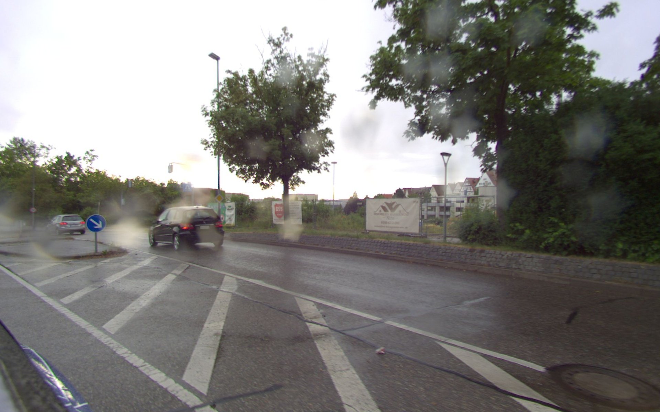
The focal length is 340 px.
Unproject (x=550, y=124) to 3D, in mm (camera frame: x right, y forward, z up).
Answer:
(4800, 7305, 1661)

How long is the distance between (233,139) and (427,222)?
34.8 ft

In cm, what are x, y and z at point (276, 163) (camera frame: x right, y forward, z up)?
(-208, 1477, 174)

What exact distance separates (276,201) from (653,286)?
23.7m

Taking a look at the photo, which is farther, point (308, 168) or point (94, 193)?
point (94, 193)

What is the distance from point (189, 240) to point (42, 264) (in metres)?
4.06

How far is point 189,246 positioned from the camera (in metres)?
11.7

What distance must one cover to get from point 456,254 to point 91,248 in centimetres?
1343

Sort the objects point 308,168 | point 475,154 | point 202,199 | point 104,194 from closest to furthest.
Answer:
point 475,154 → point 308,168 → point 104,194 → point 202,199

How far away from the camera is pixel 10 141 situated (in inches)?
2698

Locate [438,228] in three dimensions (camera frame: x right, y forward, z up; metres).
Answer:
(8.00, 24.07, -1.63)

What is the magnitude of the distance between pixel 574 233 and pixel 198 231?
10606mm

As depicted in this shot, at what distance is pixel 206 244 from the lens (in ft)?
38.8

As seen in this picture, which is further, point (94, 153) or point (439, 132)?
point (94, 153)

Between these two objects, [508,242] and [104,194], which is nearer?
[508,242]

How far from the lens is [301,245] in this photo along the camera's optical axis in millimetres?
12312

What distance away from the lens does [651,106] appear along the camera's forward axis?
6.31 m

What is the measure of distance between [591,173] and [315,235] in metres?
8.21

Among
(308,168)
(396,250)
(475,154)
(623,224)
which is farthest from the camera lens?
(308,168)

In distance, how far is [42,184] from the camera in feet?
155

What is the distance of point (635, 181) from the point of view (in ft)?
21.2

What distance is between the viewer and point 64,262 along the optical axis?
34.8ft

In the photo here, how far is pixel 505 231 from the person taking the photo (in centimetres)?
855
